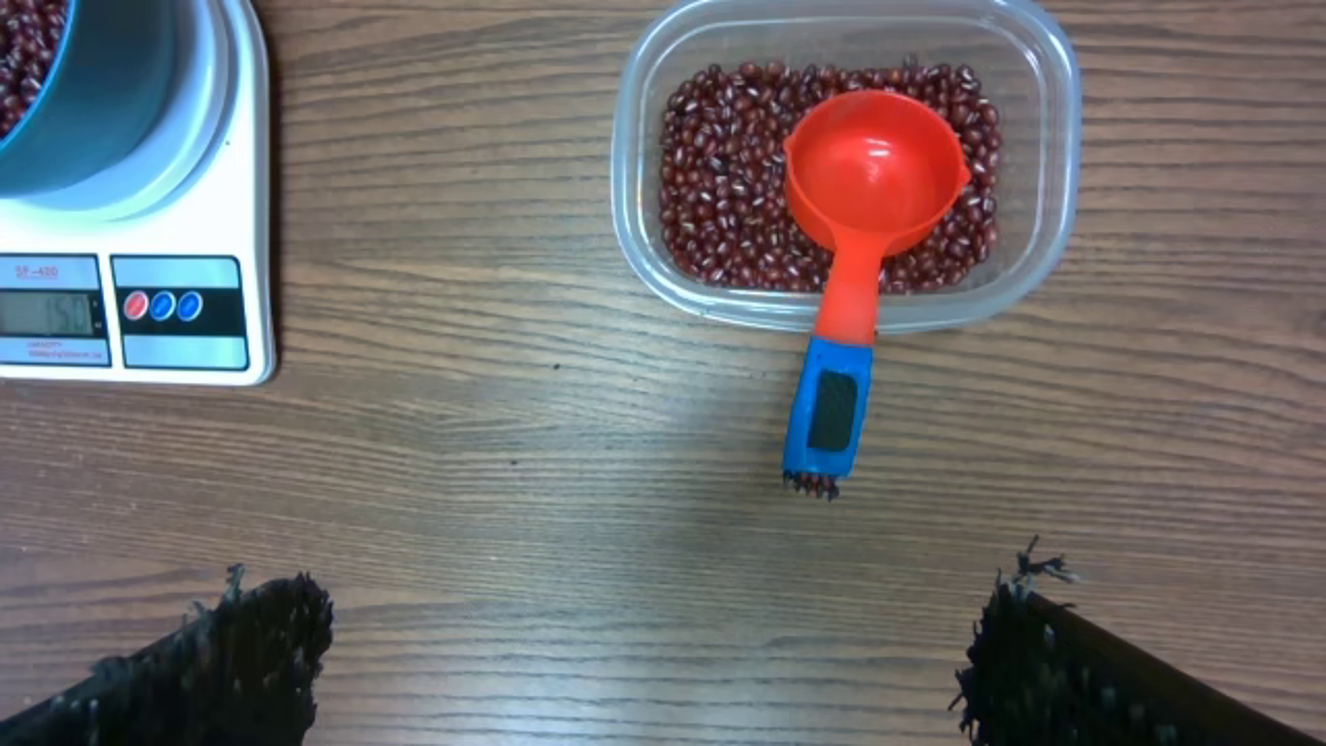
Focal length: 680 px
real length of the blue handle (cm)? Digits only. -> 4.4
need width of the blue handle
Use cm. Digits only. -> 2.3
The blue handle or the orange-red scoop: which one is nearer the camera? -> blue handle
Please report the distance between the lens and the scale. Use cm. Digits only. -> 31.9
